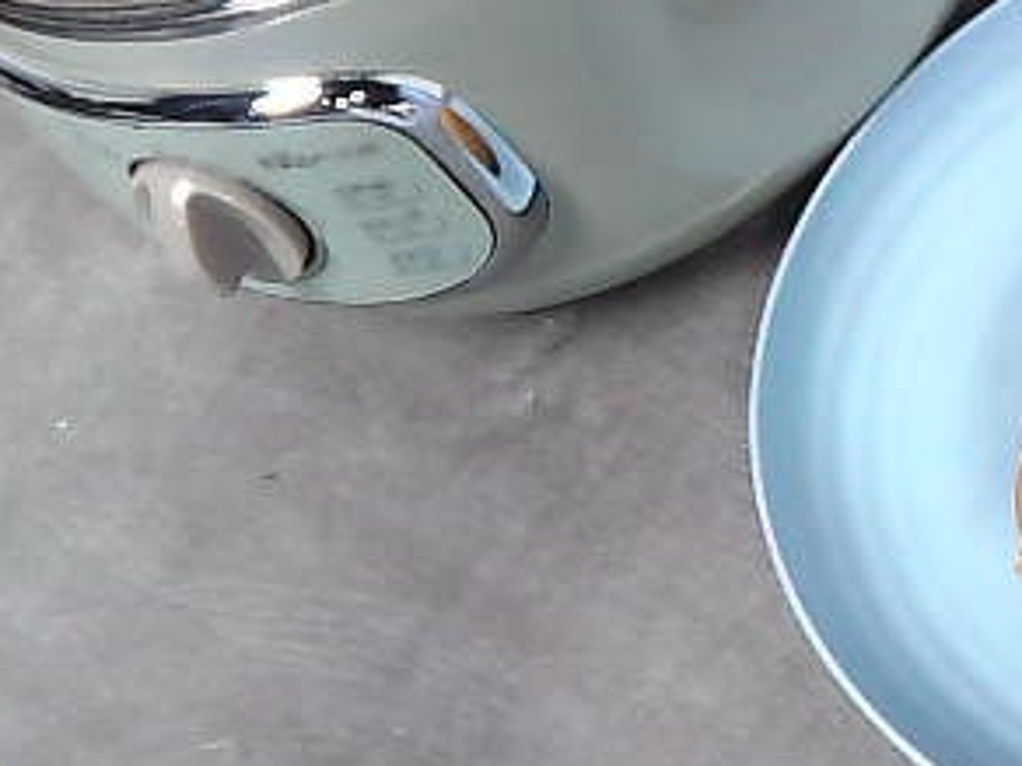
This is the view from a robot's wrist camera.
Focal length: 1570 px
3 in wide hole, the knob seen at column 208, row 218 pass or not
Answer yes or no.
yes
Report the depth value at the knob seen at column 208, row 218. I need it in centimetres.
Roughly 31.5 cm from the viewpoint.
